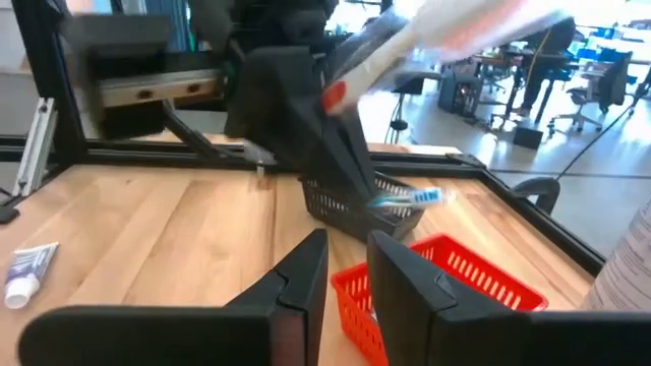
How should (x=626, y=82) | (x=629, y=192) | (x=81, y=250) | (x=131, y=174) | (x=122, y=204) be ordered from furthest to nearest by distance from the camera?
(x=626, y=82) → (x=629, y=192) → (x=131, y=174) → (x=122, y=204) → (x=81, y=250)

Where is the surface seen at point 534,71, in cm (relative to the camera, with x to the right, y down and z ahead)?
(234.1, -124.7, 360.9)

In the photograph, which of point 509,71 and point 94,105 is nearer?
point 94,105

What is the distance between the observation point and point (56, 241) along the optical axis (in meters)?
0.364

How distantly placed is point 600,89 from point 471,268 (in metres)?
4.833

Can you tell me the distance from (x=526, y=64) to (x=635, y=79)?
132.4 cm

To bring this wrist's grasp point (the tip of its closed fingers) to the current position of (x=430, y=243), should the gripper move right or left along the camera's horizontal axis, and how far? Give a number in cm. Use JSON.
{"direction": "right", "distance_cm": 10.0}

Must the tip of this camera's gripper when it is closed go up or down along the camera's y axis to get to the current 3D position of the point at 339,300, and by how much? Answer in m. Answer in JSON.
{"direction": "down", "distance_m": 0.078}

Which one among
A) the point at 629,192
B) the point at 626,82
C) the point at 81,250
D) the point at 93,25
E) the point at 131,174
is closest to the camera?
the point at 93,25

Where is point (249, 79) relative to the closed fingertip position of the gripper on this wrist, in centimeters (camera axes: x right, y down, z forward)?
(-4.2, -6.3, 3.0)

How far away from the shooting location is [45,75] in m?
0.473

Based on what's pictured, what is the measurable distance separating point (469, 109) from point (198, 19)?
474.4cm

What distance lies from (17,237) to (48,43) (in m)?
0.276

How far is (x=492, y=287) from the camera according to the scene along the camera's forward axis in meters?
0.309

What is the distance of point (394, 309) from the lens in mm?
82

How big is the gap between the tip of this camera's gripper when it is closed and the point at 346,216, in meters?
0.306

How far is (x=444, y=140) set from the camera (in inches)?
138.27

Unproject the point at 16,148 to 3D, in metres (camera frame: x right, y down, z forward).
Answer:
(-0.492, -0.057, 0.525)

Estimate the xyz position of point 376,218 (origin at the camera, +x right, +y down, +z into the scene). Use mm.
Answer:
(62, 39, 380)

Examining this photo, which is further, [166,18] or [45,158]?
[45,158]

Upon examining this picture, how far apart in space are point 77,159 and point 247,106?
529 millimetres

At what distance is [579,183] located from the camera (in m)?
2.918

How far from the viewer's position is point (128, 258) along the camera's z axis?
35.1cm

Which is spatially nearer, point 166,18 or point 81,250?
point 166,18

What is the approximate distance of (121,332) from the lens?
0.034 meters

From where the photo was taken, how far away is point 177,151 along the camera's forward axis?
582mm

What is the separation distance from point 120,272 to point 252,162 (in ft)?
0.931
